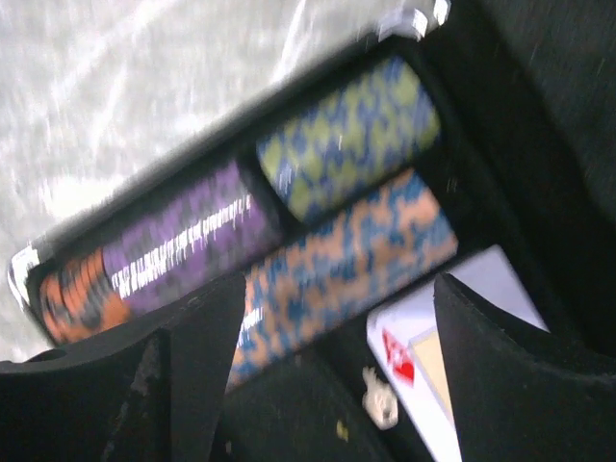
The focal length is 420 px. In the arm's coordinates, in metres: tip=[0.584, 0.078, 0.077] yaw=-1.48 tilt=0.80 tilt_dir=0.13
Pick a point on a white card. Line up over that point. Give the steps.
White card: pixel (403, 336)
Spot straight below the gripper: (340, 273)
Offset right in the image ≈ 0.026 m
Offset up in the image ≈ -0.032 m
Image right, in the arm's axes = (cos(yaw), sin(yaw)) = (cos(-1.48), sin(-1.48)) = (0.091, -0.996)
Image up, in the arm's axes = (-sin(yaw), cos(yaw)) = (0.996, 0.091)
Move = offset right * image right + offset up * image up = 0.026 * (0.091, -0.996) + (-0.032) * (0.996, 0.091) = (-0.030, -0.029) m
Target = tip + move = (0.584, 0.078) + (-0.030, -0.029) = (0.554, 0.049) m
Length of the move = sqrt((-0.030)^2 + (-0.029)^2) = 0.042 m
Lined up before moving (within 0.02 m)? 0.042 >= 0.02, so no
